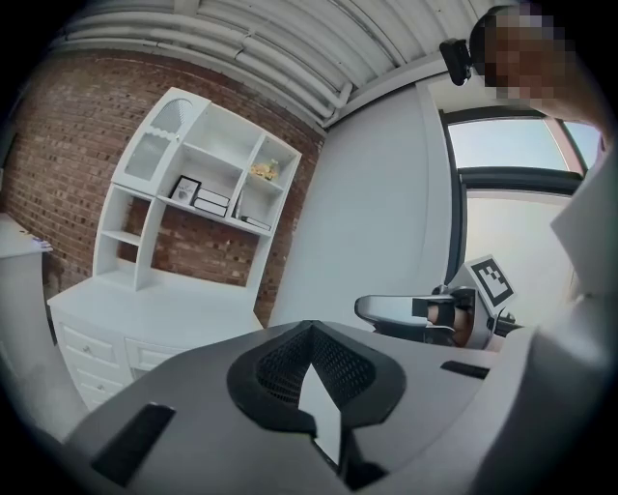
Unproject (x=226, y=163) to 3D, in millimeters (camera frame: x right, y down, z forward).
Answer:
(-499, -497, 728)

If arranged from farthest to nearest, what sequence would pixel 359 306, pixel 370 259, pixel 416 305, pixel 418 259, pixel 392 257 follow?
pixel 370 259, pixel 392 257, pixel 418 259, pixel 359 306, pixel 416 305

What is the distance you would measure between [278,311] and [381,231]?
107.5 centimetres

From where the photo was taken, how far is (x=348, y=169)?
1.04 meters

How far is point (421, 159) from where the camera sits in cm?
61.1

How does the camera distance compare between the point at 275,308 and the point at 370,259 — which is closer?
the point at 370,259

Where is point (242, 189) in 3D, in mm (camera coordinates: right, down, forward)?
(-420, -358, 826)

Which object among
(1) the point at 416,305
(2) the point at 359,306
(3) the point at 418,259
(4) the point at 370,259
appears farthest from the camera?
(4) the point at 370,259

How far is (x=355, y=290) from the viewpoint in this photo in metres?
0.75

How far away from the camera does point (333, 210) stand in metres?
1.05

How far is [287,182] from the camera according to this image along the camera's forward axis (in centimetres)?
96.0

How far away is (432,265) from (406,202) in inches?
13.60

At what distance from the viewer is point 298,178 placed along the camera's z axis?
135.4 cm

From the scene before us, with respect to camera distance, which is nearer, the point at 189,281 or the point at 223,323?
the point at 223,323

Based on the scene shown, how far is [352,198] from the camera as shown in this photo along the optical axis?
0.93 metres

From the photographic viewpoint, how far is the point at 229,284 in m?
1.07

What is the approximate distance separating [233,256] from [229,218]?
1.375ft

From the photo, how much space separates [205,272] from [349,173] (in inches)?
52.08

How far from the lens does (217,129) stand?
2.508 feet

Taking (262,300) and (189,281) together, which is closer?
(189,281)

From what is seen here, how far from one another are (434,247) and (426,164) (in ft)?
1.49

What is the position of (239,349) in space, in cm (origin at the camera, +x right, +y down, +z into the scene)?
(-3.7, 5.4, 6.3)

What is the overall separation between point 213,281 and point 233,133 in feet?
3.66
